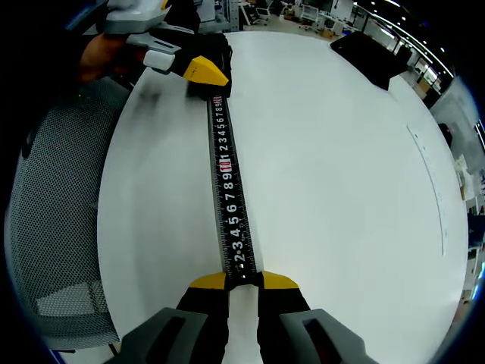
1. Quick check: the tape measure seen at (231, 215) wider than 0.01 m?
[1] No
[2] Yes
[2]
